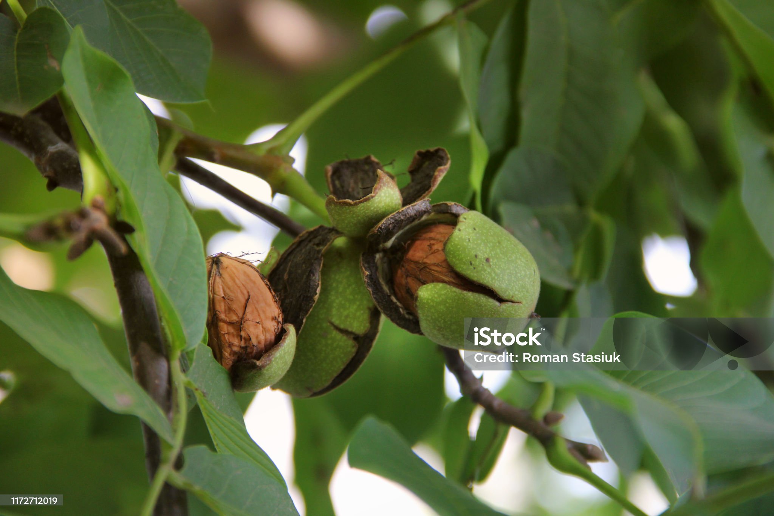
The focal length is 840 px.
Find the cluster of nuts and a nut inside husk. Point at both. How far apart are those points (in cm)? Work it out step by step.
Cluster of nuts: pixel (365, 281), depth ~ 28.9 cm
Nut inside husk: pixel (240, 312), depth ~ 27.0 cm
Gap across the image ~ 4.1 cm
Depth gap = 28.9 - 27.0 = 1.9 cm
Straight-line distance = sqrt(gap across the image**2 + depth gap**2) = sqrt(4.1**2 + 1.9**2) = 4.5 cm
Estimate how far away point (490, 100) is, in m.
0.357
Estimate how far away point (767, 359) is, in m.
0.386
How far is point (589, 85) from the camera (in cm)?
37.5
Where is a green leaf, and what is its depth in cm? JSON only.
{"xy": [141, 186], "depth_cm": 23.2}
